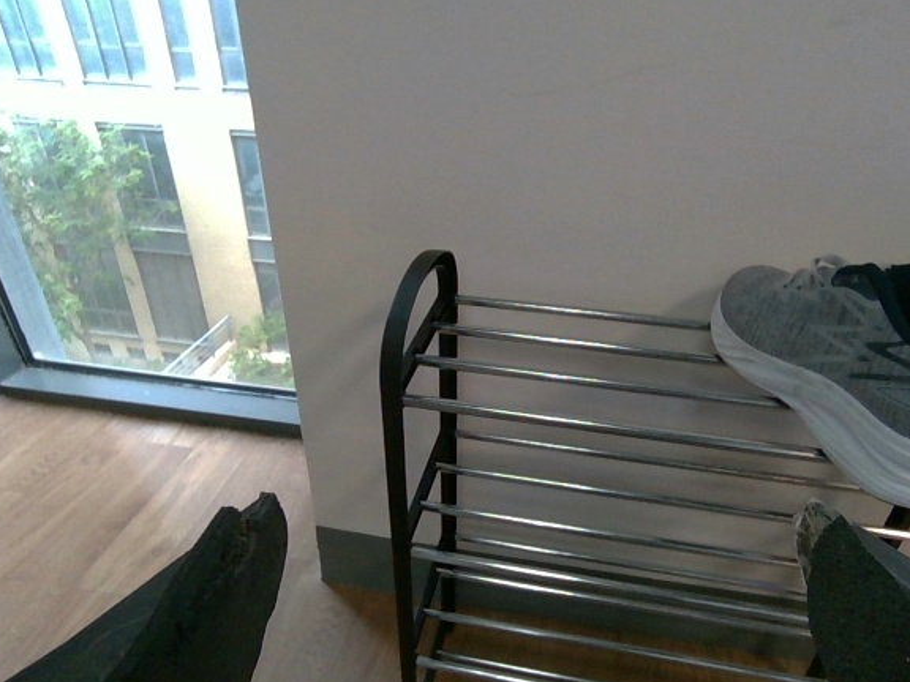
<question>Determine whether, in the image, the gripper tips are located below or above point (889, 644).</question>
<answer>above</answer>
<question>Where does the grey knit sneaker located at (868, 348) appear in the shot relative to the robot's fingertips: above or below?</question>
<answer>above</answer>
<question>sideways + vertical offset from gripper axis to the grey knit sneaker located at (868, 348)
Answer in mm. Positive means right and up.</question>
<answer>222, -97</answer>
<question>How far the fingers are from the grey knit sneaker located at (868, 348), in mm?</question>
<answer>351</answer>
